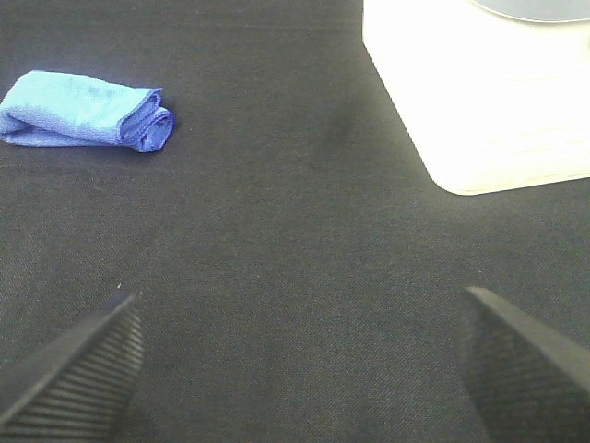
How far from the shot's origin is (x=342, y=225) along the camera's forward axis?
425 millimetres

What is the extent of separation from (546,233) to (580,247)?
2.9 cm

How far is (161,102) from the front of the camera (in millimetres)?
534

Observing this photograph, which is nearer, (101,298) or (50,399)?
(50,399)

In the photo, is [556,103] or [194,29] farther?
[194,29]

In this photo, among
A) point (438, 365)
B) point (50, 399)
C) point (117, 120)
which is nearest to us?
point (50, 399)

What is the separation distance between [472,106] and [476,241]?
4.97 inches

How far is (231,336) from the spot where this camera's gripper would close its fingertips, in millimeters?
257

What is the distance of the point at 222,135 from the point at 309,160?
10.1 cm

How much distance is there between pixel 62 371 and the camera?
0.082 meters

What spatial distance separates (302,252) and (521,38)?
231 millimetres

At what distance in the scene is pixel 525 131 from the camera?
369 millimetres

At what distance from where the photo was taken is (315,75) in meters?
0.561

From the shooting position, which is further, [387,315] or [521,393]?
[387,315]

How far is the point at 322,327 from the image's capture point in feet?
1.200

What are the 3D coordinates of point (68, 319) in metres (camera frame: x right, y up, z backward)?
(-0.181, -0.091, -0.372)

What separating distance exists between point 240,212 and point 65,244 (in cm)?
15.7

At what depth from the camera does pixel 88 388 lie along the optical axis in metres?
0.091

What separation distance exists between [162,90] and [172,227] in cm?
20.1

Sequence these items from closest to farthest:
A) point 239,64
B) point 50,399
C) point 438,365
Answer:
point 50,399 < point 438,365 < point 239,64

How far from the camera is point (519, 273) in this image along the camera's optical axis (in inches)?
15.41

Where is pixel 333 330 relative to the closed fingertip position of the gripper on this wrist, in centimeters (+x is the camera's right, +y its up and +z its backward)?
(3.0, -6.7, -24.4)

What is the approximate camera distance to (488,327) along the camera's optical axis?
10.2cm

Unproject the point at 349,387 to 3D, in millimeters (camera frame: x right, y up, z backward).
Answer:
(40, -132, -338)

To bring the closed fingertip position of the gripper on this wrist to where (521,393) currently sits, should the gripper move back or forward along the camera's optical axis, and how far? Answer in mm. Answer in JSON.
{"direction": "back", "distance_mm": 30}

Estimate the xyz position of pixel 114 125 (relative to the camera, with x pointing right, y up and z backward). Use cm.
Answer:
(-18.0, 8.0, -46.3)

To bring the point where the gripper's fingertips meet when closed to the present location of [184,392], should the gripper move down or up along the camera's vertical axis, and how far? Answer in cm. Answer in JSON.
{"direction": "down", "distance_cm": 10.4}
